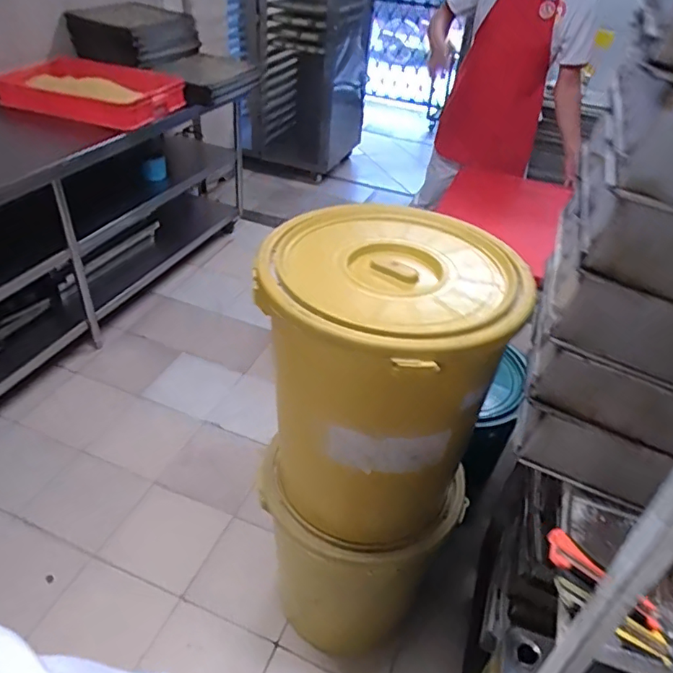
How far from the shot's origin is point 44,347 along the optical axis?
218.8 cm

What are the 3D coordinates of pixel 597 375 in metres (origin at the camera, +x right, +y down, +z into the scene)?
(0.311, 0.046, 0.627)

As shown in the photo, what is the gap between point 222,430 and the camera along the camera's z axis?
2.129m

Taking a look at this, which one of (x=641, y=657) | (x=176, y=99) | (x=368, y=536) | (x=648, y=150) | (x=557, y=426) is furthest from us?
(x=176, y=99)

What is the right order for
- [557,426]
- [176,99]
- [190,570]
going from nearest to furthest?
[557,426]
[190,570]
[176,99]

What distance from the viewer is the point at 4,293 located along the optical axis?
1.911 m

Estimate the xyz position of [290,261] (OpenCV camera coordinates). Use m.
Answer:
(-0.080, -0.132, 0.925)

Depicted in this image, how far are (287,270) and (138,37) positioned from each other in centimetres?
206.8

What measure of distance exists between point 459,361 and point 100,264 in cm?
226.9

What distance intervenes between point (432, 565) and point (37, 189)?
1776 millimetres

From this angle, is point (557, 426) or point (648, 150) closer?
point (648, 150)

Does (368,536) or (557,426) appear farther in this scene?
(368,536)

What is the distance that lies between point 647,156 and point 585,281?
0.454ft

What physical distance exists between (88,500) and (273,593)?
31.17 inches

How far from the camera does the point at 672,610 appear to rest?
605mm

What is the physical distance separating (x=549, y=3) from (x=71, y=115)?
2.073 m

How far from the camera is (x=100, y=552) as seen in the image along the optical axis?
5.341 ft

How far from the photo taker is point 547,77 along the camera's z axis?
2206 mm

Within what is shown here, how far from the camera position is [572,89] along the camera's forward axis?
222.8 cm

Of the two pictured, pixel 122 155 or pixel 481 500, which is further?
pixel 122 155

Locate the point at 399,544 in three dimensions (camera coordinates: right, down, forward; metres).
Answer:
(0.130, 0.429, 1.086)

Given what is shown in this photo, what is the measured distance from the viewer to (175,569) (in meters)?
1.602

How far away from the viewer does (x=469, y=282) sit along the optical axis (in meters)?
0.856
